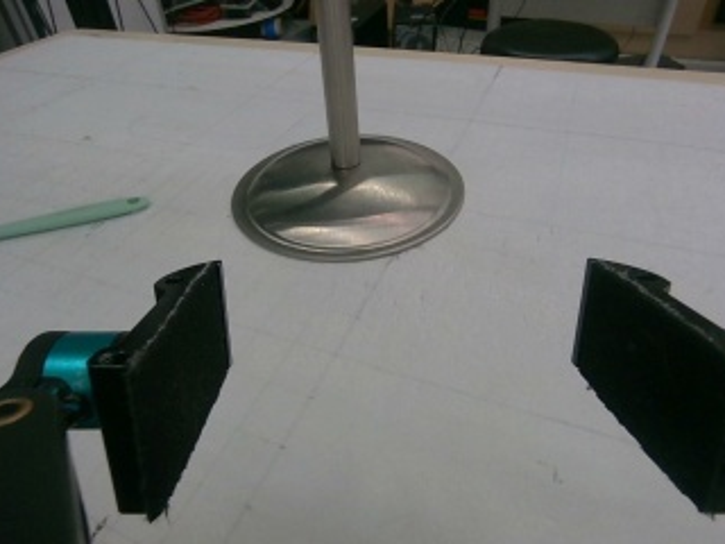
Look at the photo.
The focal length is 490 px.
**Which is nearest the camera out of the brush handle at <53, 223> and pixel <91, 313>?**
Pixel <91, 313>, it seems.

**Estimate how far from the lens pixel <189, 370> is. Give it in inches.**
The depth is 3.3 in.

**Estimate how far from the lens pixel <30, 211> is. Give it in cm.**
That's 31.9 cm.

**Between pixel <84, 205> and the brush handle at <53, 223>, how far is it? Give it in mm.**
I'd say 27 mm.

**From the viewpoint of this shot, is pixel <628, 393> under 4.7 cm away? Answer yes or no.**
No

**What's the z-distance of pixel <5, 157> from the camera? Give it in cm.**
Around 38.4 cm.

